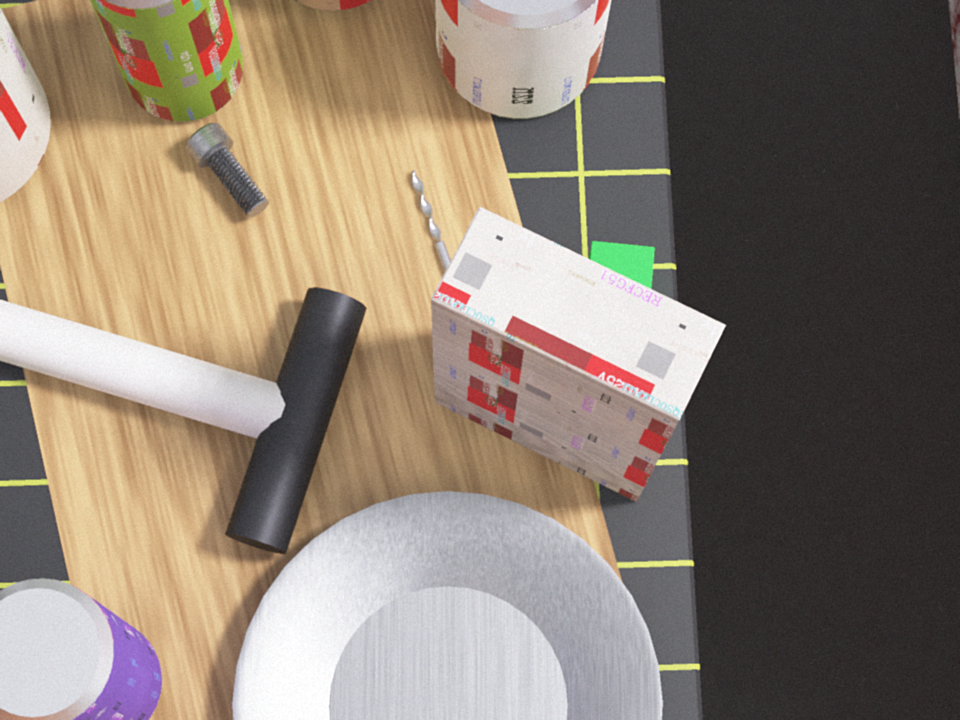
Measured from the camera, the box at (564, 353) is seventy-two centimetres away.
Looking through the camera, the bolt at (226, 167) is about eighty-nine centimetres away.
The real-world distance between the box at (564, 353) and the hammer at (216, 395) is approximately twenty centimetres.
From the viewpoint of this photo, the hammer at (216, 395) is eighty-six centimetres away.
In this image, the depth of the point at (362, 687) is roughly eighty-five centimetres.
